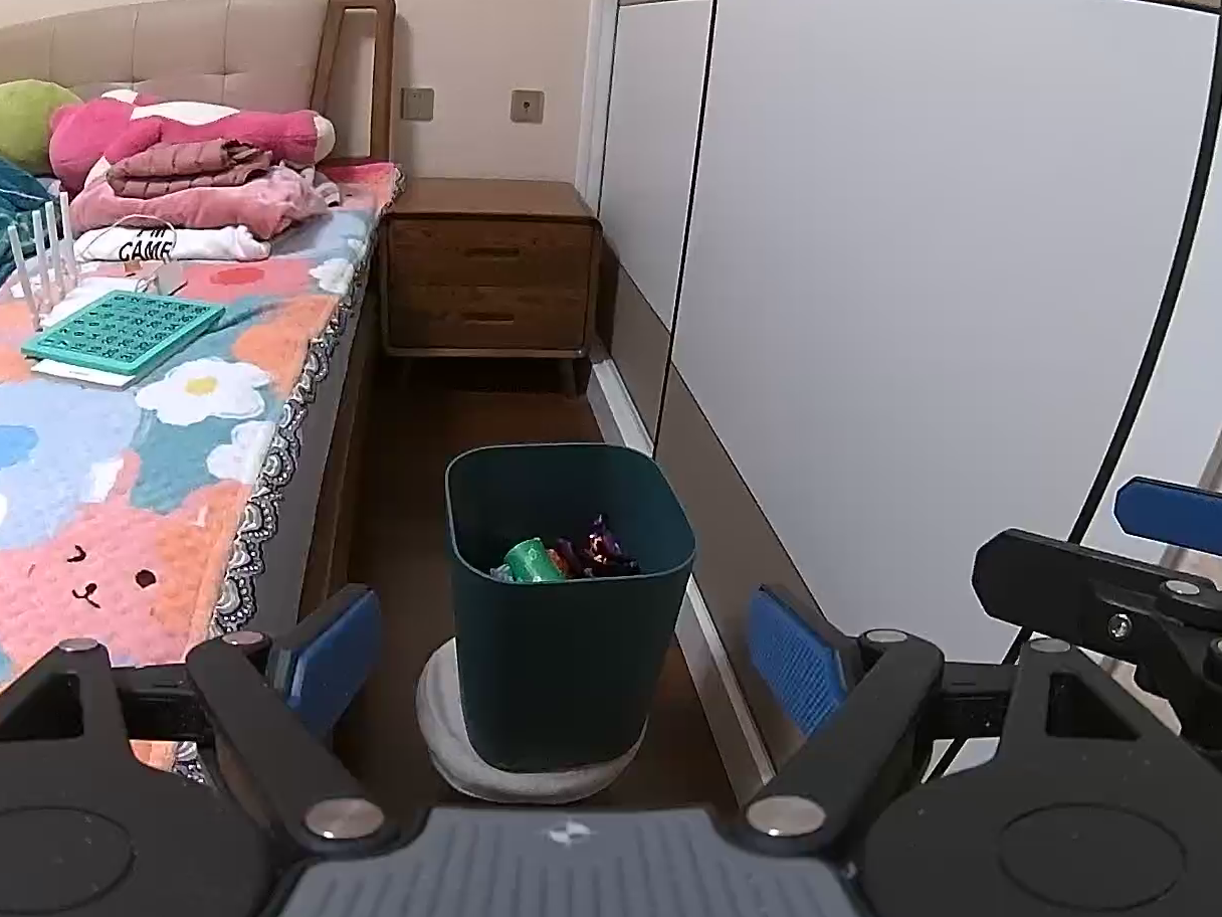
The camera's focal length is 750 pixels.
| sensor-to-wooden nightstand at 489,286 distance | 166 cm |
| shallower of the teal grid tray at 123,336 and the white wardrobe at 927,270 | the white wardrobe |
| closest to lens, the dark teal trash bin at 570,653 or the green tube at 532,559 | the dark teal trash bin |
| distance from camera to the bed at 72,472 | 60 cm |
| the grey slipper at 464,743 distance to camera | 74 cm |
